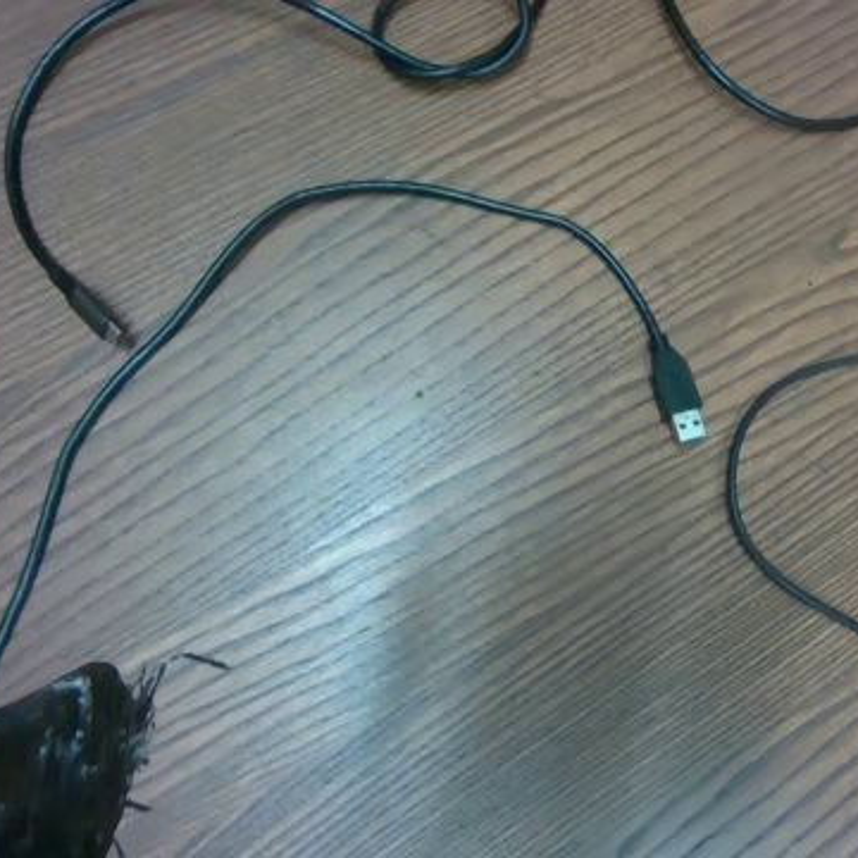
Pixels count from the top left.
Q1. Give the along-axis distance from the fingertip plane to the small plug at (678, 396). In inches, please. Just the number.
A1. 9

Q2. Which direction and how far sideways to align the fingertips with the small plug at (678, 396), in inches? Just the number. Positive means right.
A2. 2

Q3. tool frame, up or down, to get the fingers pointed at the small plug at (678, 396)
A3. down

